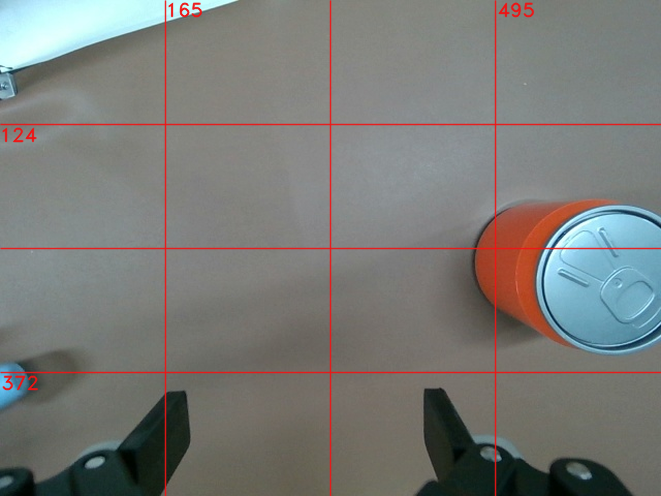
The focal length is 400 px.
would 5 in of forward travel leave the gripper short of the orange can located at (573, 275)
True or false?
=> true
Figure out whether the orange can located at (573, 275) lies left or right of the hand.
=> I'm going with right.
